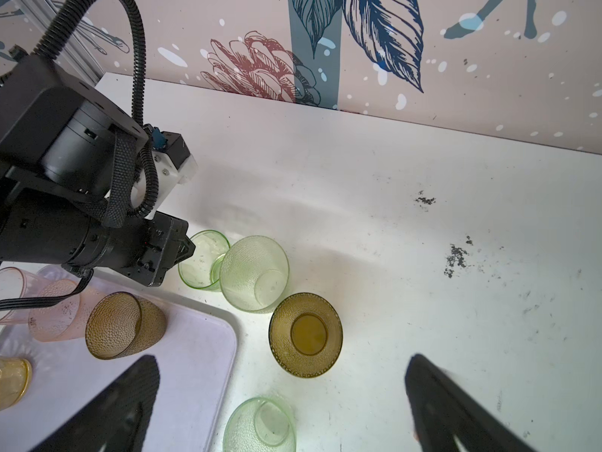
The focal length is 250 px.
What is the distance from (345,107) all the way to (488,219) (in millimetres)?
301

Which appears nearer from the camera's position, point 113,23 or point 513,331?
point 513,331

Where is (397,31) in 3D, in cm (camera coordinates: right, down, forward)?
(13.8, -26.4, 37.4)

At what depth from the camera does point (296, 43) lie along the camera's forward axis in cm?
42.7

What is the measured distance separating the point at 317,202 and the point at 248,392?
0.905 feet

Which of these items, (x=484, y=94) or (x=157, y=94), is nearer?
(x=484, y=94)

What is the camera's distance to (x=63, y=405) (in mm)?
338

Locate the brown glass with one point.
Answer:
[305,334]

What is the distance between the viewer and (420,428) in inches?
3.51

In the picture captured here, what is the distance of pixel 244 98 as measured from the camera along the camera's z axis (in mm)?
524

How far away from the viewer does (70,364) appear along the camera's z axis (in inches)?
14.05

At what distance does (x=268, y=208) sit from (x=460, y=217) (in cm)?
29.5

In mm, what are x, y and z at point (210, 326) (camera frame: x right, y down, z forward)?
(-134, 137, 363)

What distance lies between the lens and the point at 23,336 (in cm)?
37.7

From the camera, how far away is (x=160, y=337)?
35.3cm

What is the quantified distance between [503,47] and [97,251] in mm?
523

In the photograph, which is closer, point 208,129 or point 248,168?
point 248,168

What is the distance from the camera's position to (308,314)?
0.356m
